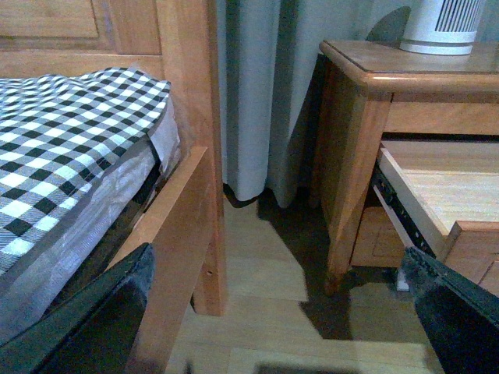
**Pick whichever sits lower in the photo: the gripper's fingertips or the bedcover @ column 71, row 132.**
The gripper's fingertips

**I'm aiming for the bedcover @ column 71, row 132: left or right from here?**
Left

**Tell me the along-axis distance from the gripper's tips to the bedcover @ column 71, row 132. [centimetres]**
15.7 cm

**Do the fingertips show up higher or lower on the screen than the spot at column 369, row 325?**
Higher

